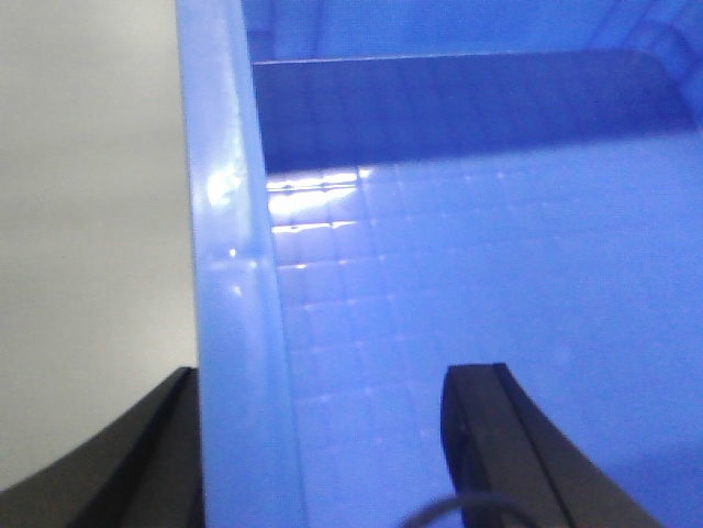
[request] How much distance separates the camera from the spot at 159,452? (in cm) Just the number.
[reply] 8.9
[request] Report the point-to-point distance between the spot at 270,110 and the spot at 159,452. (in cm) Just the number.
[reply] 25.3
[request] Estimate how far from the lens the spot at 232,207 is. (in cm) Just the number.
[reply] 14.4
[request] Quick one: depth of the spot at 38,509? (in cm) Just the number.
[reply] 6.7
[request] For the spot at 497,440 and the spot at 452,124, whose distance to the camera is larger?
[reply] spot at 452,124
[request] From the spot at 232,207, how far is the spot at 497,440? (in cm) Just the number.
[reply] 8.8
